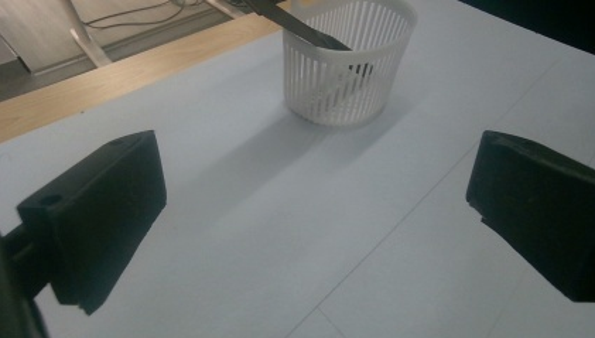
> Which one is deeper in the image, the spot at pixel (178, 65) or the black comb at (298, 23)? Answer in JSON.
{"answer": "spot at pixel (178, 65)"}
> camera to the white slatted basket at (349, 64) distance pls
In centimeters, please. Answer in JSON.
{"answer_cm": 25.2}
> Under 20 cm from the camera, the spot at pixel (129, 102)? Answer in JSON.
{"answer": false}
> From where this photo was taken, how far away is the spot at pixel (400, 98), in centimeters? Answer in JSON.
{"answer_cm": 36.1}
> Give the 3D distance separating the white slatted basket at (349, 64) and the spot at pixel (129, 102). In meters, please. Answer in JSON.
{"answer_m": 0.238}
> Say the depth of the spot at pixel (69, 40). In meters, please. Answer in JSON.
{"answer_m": 1.538}
